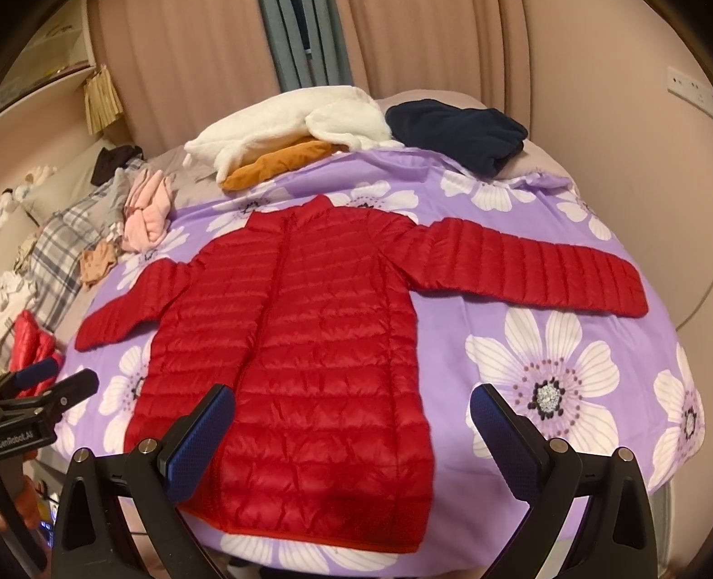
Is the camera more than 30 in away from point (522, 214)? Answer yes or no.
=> No
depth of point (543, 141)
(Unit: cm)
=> 101 cm or so.
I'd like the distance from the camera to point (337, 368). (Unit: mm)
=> It's 274 mm away.
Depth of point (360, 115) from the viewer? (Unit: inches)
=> 24 in from the camera.
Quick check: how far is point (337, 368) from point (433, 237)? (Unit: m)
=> About 0.23 m.
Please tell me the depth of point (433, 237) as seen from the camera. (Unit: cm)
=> Around 38 cm.
